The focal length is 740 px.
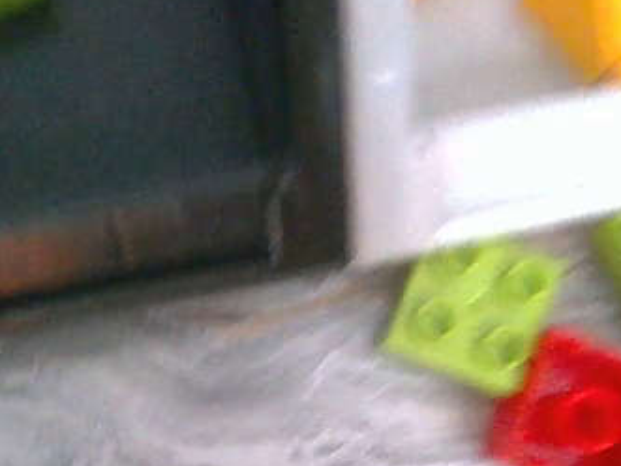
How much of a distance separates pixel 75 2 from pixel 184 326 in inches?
3.43

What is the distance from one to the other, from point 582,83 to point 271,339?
0.105m

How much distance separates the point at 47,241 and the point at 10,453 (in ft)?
0.199

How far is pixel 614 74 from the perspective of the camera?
19.1 centimetres

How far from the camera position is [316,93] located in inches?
5.01

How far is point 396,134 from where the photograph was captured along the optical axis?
0.136 m

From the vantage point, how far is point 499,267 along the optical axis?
166 mm

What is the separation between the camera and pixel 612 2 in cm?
17.3

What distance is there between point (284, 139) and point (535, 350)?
7.3 centimetres

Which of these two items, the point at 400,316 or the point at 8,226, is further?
the point at 400,316

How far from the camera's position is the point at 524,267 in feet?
0.540

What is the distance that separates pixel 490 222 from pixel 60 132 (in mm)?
105

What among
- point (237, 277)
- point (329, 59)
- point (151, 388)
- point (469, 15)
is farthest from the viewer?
point (469, 15)

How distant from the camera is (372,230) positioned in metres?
0.147

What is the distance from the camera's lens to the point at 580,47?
0.191 meters

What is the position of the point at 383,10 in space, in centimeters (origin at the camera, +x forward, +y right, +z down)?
(12.2, 1.2, -3.5)

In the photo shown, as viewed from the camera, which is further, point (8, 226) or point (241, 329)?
point (241, 329)

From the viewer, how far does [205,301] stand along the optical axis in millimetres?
178

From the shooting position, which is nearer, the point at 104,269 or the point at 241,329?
the point at 104,269

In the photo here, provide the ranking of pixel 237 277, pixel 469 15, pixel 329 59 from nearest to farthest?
pixel 329 59, pixel 237 277, pixel 469 15

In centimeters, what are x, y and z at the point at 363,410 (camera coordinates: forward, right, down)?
(17.5, 1.3, 4.3)

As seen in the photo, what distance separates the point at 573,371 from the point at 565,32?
8.7 centimetres

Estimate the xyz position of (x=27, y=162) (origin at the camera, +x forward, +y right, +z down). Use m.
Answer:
(0.181, -0.069, -0.017)
